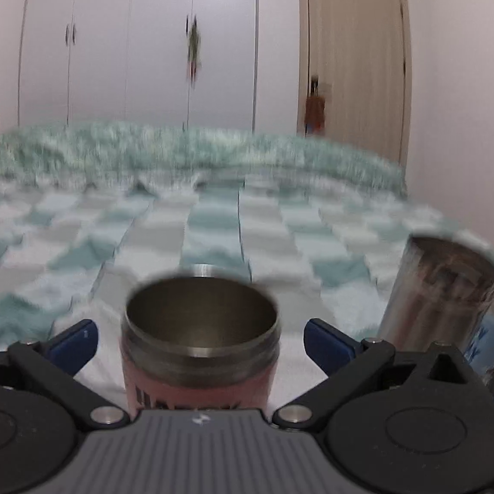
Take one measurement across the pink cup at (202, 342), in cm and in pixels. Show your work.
True size ≈ 7.2 cm
Endpoints: (120, 343), (279, 342)
Size in the image = √((279 − 120)² + (343 − 342)²) = 159 px
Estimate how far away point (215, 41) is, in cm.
181.8
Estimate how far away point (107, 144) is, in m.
1.073
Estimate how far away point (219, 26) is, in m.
1.778
